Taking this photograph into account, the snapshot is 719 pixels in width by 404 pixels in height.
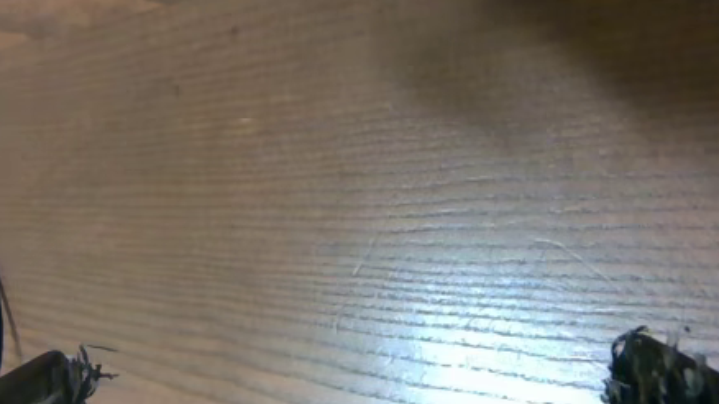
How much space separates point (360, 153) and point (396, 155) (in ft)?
0.046

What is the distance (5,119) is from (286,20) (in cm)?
18.1

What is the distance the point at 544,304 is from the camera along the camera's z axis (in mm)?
178

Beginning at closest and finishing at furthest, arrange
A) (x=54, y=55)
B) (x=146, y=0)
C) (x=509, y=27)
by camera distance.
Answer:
1. (x=509, y=27)
2. (x=146, y=0)
3. (x=54, y=55)

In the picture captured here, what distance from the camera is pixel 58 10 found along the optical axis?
9.86 inches

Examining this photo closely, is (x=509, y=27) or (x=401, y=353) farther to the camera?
(x=401, y=353)

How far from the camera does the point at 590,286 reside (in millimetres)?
172

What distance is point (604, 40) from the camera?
0.530ft

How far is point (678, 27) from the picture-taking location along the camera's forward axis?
0.154 m

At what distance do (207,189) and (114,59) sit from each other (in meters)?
0.078

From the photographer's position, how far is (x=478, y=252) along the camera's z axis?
0.185 meters

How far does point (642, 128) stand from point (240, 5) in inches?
5.93

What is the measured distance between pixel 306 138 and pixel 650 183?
0.384 ft

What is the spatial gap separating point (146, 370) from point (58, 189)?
0.339 ft

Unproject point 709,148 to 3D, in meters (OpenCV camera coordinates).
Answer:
(0.099, -0.015, 0.155)

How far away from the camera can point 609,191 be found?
0.166 m

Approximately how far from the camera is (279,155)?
211 mm

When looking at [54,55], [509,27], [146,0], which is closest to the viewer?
[509,27]

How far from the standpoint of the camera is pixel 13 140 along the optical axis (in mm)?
276

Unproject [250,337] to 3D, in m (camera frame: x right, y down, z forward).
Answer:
(-0.047, 0.059, 0.229)

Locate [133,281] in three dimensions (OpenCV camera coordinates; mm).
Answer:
(-110, 39, 253)

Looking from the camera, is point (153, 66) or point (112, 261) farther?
point (112, 261)

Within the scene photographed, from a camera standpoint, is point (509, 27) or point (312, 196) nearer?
point (509, 27)
